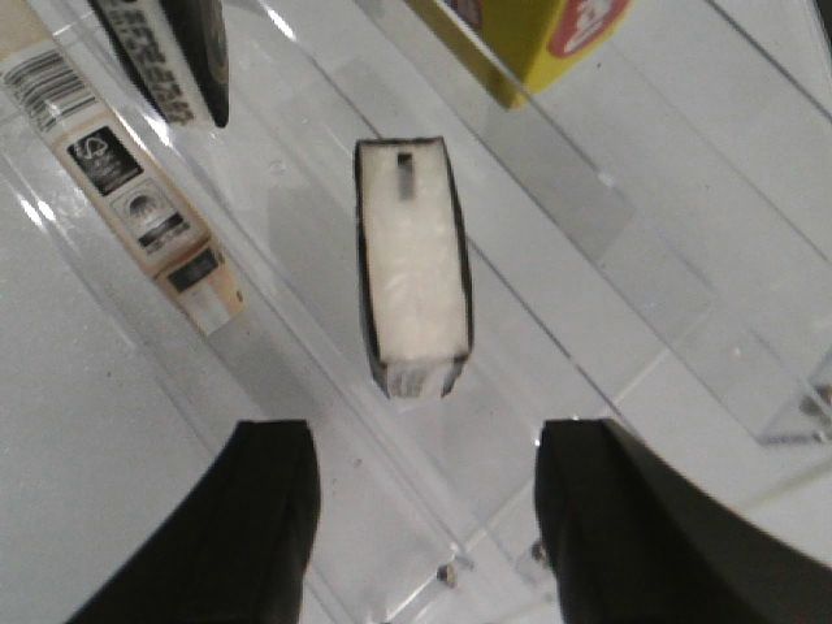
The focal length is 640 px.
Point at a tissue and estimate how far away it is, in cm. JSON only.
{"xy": [414, 268], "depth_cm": 15.1}
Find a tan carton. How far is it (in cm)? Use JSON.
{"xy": [124, 169], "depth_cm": 21.3}
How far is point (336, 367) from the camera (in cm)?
29.3
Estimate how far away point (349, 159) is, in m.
0.321
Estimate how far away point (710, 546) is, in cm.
7.5
